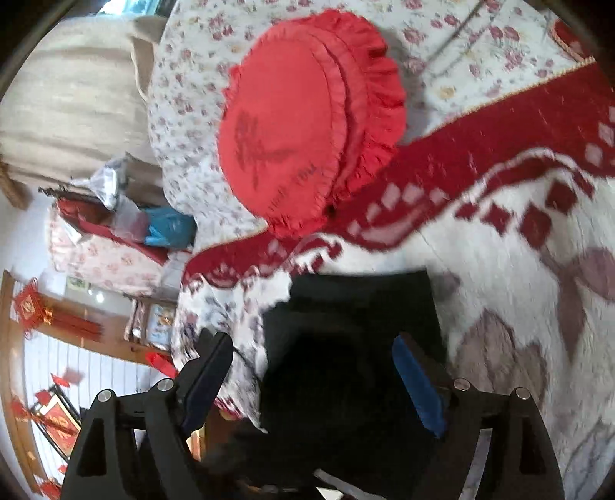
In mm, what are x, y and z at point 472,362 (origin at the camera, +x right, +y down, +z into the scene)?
(102, 57, 115)

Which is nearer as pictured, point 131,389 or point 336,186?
point 336,186

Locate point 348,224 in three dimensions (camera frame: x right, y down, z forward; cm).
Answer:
(4.7, -5.7, 27.3)

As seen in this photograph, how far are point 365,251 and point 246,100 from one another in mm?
292

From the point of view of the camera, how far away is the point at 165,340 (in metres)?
1.366

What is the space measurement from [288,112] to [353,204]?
0.151 m

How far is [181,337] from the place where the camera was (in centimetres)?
64.5

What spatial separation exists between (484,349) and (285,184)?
31.5 cm

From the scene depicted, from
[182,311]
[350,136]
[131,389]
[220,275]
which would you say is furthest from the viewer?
[131,389]

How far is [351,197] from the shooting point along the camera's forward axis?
28.4cm

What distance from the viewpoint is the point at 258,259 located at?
526 millimetres

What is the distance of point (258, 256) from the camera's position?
532mm

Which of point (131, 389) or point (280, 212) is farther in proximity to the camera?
point (131, 389)

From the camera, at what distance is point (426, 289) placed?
0.498 feet

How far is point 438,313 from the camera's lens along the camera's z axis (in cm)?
14.7

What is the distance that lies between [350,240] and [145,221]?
1.056m

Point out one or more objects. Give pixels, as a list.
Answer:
- pants (357,346)

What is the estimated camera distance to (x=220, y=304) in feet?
2.000
